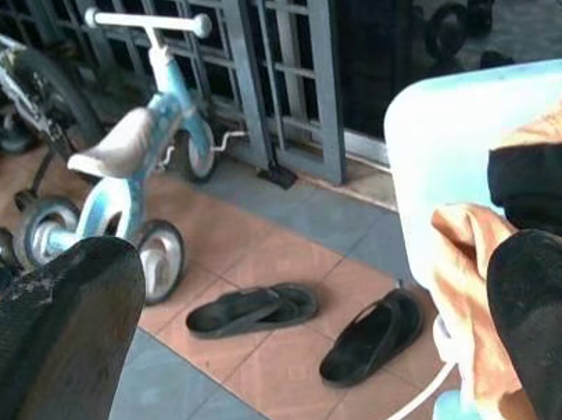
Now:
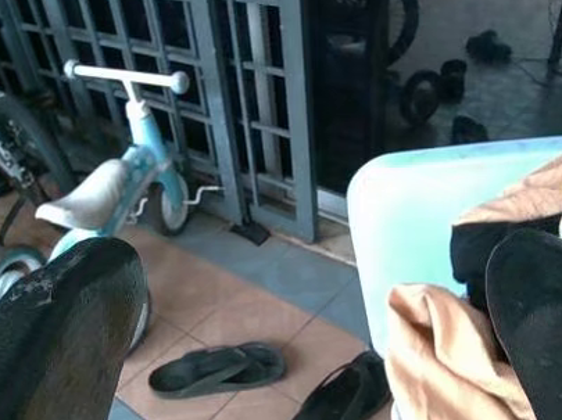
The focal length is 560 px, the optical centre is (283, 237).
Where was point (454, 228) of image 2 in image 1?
[491, 152]
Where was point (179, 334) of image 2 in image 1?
[212, 278]
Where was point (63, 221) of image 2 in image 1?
[94, 170]
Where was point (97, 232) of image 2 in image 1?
[128, 180]
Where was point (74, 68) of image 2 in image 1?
[94, 16]
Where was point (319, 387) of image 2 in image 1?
[352, 324]
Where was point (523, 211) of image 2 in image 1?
[561, 132]
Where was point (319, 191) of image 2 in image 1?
[346, 133]
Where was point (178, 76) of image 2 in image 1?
[200, 19]
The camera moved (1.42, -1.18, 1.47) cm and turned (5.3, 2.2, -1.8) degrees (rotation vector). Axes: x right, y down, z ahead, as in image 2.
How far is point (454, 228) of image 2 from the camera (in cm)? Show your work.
In image 1: (491, 152)
Lens distortion: small
Without the rotation = (491, 152) rotated by (-5.3, -2.2, 1.8) degrees = (467, 211)
Parallax in y = 211 - 228 = -17 px
Pixels from centre = 211 - 237 = -26 px
Depth = (focal length * move down - pixels from centre * move ahead) / parallax = (560 * (-1.18) - (-26) * 1.47) / (-17) = (-660.8 - (-38.22)) / (-17) = -622.58 / (-17) = 36.6 cm
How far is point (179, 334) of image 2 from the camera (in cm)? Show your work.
In image 1: (212, 278)
Lens distortion: small
Without the rotation = (212, 278) rotated by (-5.3, -2.2, 1.8) degrees = (187, 328)
Parallax in x = 187 - 179 = 8 px, too small to triangulate
Estimated depth: about 113.6 cm
